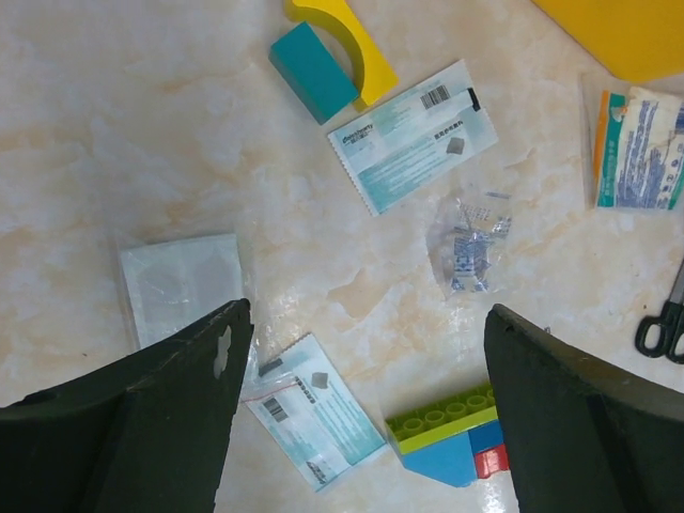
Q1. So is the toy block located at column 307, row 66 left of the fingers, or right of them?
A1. left

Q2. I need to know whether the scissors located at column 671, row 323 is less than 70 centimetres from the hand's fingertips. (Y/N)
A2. Y

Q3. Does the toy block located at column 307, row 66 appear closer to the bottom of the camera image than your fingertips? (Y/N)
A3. N

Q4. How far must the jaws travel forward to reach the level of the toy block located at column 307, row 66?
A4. 166 millimetres

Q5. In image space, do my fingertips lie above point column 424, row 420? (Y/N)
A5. Y

